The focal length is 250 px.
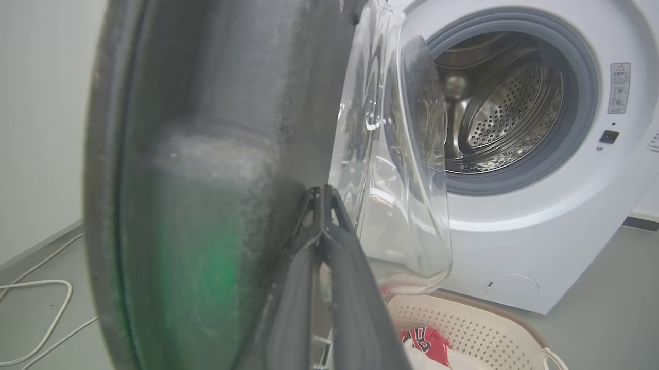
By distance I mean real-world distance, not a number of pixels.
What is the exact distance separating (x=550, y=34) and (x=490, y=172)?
0.268 metres

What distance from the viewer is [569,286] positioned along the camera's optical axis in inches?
21.75

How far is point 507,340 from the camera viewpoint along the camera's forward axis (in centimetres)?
48.2

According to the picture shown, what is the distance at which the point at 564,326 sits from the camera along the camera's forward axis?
61.9 centimetres

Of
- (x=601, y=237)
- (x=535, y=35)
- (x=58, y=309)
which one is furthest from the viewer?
(x=58, y=309)

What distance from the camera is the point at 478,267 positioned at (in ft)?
1.970

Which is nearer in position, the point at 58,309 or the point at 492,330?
the point at 492,330

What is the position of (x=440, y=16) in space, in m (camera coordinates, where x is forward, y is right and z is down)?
(0.417, 0.188, -0.270)

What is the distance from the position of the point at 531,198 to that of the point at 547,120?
0.516ft

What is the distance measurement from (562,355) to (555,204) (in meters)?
0.384

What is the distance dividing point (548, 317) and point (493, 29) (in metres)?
0.730

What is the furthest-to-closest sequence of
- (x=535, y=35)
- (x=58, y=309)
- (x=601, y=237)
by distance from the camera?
(x=58, y=309) → (x=601, y=237) → (x=535, y=35)

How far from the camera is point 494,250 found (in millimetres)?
565

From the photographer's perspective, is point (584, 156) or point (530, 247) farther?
point (530, 247)

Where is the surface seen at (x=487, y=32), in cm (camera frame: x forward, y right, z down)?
(41.0, 26.4, -24.0)

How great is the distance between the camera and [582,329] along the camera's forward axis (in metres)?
0.609

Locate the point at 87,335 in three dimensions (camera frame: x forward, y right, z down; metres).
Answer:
(0.553, -0.561, 0.371)

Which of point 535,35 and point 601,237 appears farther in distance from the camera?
point 601,237

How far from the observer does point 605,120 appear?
406mm

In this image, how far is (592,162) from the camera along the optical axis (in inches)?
17.27

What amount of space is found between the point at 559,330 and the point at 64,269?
139.9 centimetres

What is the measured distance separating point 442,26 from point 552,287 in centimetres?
62.7

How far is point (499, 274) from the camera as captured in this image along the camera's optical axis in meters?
0.594
